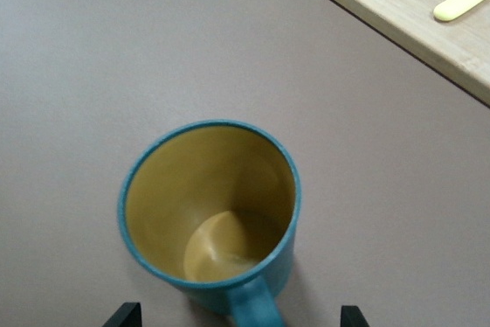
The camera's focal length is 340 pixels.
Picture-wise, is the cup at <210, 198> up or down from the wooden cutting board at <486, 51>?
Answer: Down.
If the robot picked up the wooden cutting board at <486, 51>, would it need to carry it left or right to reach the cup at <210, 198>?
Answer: Left.
